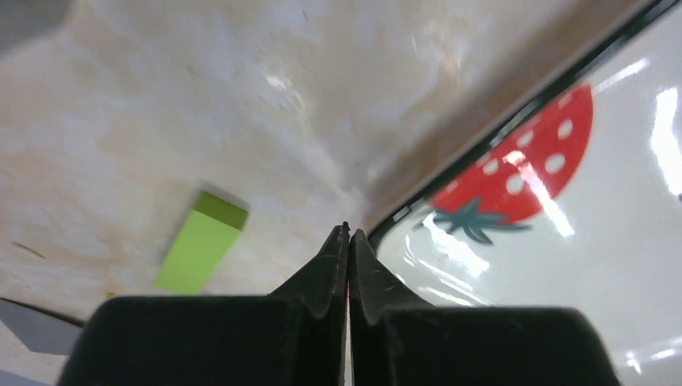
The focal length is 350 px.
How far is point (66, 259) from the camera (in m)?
0.20
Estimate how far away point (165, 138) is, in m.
0.14
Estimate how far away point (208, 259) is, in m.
0.18
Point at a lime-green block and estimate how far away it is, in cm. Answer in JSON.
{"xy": [214, 223], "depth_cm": 16.0}
